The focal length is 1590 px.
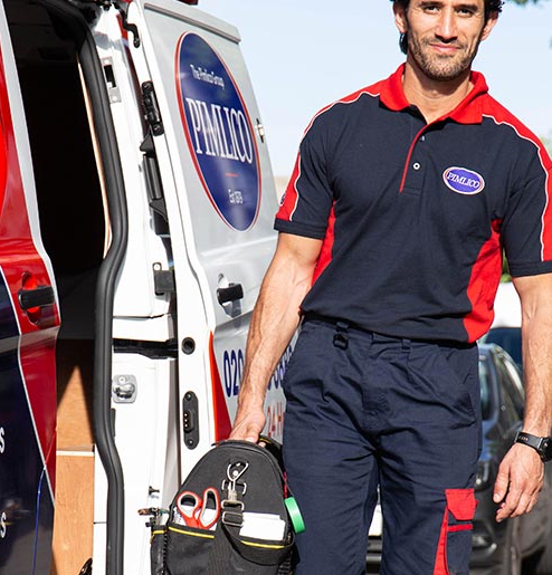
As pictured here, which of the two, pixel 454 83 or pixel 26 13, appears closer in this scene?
pixel 454 83

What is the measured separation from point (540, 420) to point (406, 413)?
1.11ft

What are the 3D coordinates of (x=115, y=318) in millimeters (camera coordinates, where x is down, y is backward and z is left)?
(94, -4730, 479)

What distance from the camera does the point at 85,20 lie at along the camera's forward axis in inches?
188

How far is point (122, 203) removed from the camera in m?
4.76

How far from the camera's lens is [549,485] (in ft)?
37.3

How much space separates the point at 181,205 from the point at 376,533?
5256 millimetres

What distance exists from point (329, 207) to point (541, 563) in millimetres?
7805

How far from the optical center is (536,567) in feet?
37.5

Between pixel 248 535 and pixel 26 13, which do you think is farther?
pixel 26 13

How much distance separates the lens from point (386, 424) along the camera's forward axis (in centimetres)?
389

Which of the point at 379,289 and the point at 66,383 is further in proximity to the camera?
the point at 66,383

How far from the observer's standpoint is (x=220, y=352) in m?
4.75

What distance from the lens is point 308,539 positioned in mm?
3928

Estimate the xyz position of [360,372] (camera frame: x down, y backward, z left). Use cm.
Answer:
(21, -392, -21)

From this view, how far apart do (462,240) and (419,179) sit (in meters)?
0.19

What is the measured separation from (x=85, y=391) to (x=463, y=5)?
2087 mm

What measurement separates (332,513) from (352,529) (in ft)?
0.22

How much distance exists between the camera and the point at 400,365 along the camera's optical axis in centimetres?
390

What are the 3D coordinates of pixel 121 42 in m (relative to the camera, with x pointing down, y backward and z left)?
(-0.74, -4.82, 0.47)

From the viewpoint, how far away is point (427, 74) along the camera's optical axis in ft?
13.1
